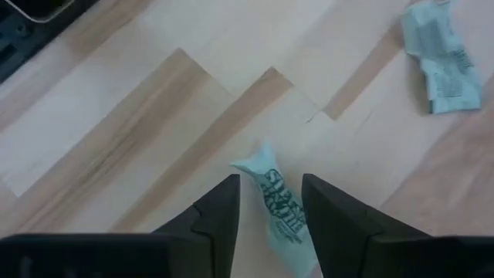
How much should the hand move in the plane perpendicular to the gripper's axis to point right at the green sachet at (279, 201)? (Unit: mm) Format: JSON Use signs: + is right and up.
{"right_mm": 4, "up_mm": -11}
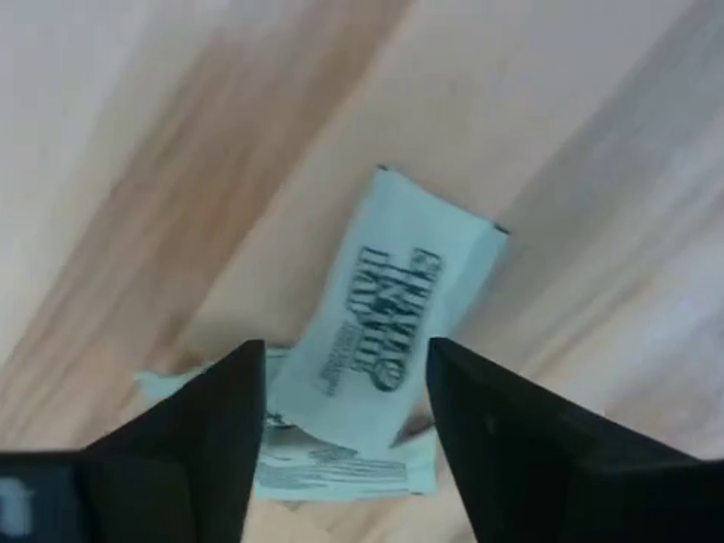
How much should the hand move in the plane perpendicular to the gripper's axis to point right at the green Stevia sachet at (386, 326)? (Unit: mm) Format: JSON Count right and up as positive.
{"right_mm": 8, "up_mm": 6}
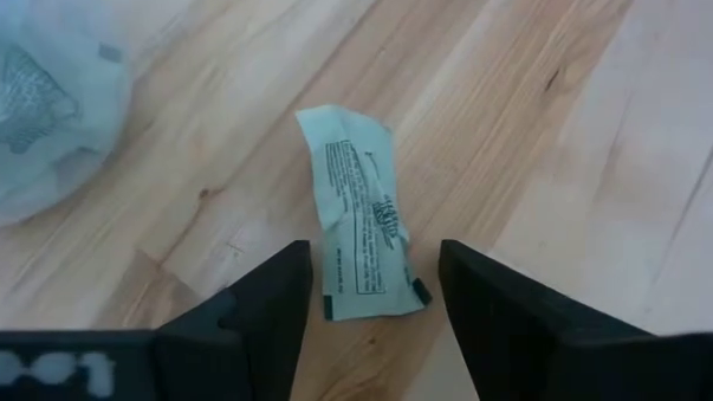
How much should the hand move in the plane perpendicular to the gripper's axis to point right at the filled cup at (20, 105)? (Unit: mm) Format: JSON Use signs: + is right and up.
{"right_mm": -91, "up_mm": 43}
